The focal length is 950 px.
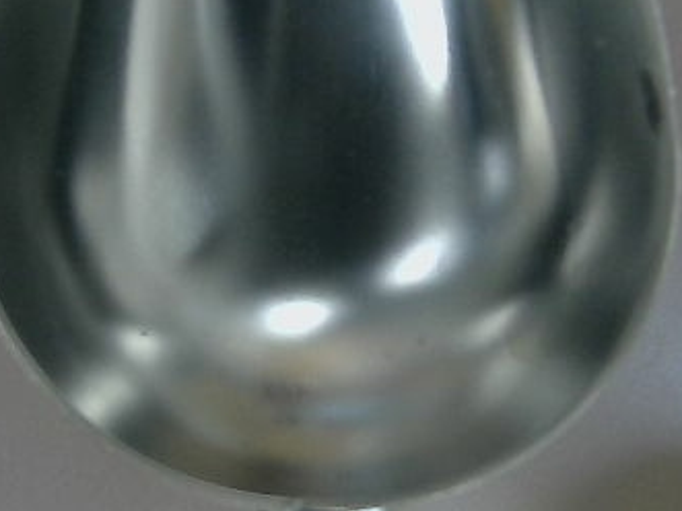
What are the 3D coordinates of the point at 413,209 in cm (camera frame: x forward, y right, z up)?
(13.1, 1.0, 0.6)

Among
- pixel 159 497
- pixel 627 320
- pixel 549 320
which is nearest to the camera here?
pixel 549 320

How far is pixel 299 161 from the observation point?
128mm

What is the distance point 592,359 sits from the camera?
0.161m

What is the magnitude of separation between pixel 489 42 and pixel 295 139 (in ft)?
0.115

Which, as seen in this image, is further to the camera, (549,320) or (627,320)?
(627,320)

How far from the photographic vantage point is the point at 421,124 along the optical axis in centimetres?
13.5

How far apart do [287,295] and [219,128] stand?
0.024m

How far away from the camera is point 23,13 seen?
14.1cm

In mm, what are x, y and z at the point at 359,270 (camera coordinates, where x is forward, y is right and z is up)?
(127, 2, -2)

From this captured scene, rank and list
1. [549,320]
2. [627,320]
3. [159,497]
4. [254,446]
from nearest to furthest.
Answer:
[254,446] < [549,320] < [627,320] < [159,497]

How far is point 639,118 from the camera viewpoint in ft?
0.759

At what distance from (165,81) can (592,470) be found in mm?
339

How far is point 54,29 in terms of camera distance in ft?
0.450

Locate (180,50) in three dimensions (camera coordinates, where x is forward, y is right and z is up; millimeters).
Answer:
(131, -22, 28)

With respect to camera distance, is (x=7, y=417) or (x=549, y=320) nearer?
(x=549, y=320)

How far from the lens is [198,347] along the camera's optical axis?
0.406 ft

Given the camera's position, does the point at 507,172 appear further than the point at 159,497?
No

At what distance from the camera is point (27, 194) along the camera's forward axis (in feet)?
0.434

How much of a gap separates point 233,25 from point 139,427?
5.6cm

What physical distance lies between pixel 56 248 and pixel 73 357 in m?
0.015

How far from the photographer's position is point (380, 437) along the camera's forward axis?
0.408ft

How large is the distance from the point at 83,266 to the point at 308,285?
0.031 meters
